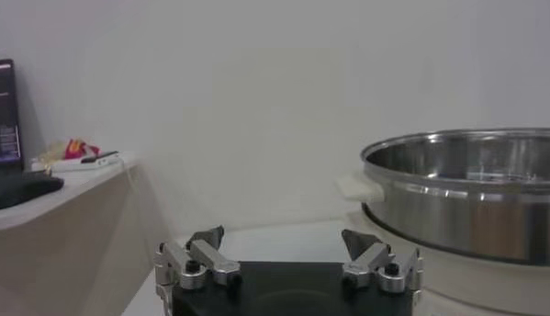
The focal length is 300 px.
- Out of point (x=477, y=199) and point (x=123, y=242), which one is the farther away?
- point (x=123, y=242)
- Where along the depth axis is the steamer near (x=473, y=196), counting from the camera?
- roughly 26.4 cm
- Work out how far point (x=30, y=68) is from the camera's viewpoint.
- roughly 69.1 cm
